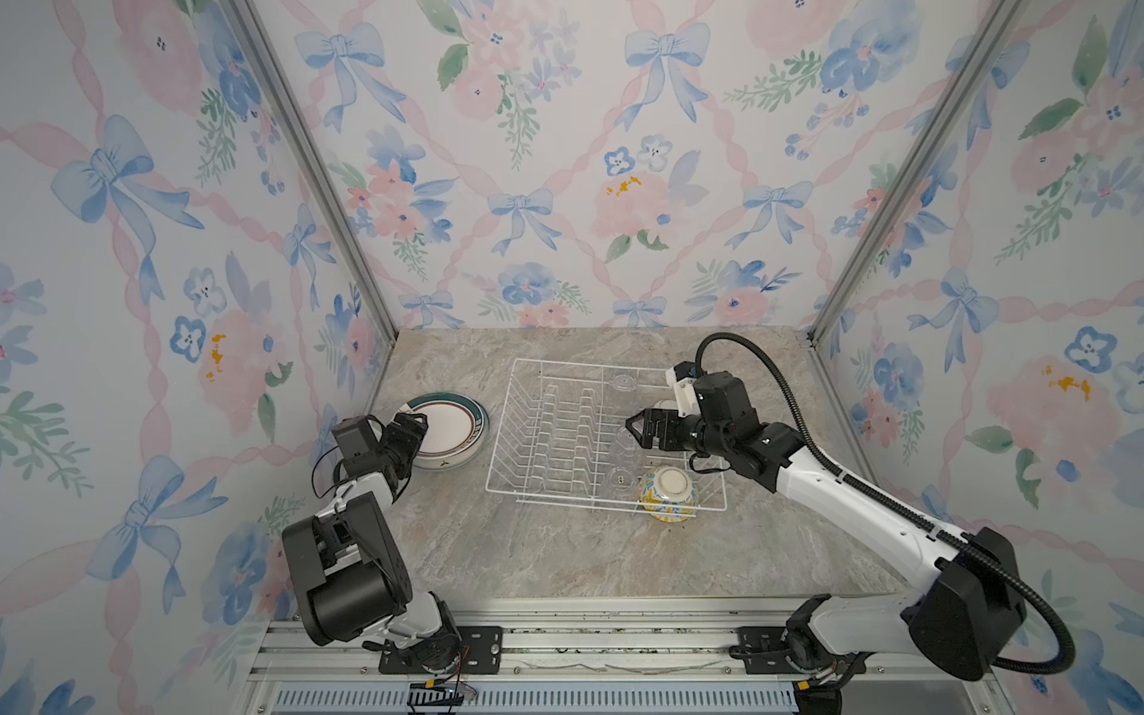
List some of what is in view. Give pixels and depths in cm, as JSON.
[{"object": "clear faceted glass front", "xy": [621, 481], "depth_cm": 83.7}, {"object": "blue yellow patterned bowl", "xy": [669, 493], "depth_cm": 85.9}]
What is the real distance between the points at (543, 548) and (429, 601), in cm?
25.9
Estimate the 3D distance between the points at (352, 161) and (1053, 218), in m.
1.189
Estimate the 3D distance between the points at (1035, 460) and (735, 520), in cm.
46.3
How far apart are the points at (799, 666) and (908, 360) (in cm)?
63.3
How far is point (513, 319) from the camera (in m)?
1.226
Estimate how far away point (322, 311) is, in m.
0.949
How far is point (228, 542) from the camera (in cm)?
67.3
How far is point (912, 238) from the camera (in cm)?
91.4
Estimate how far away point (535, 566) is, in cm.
84.7
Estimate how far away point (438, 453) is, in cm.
92.0
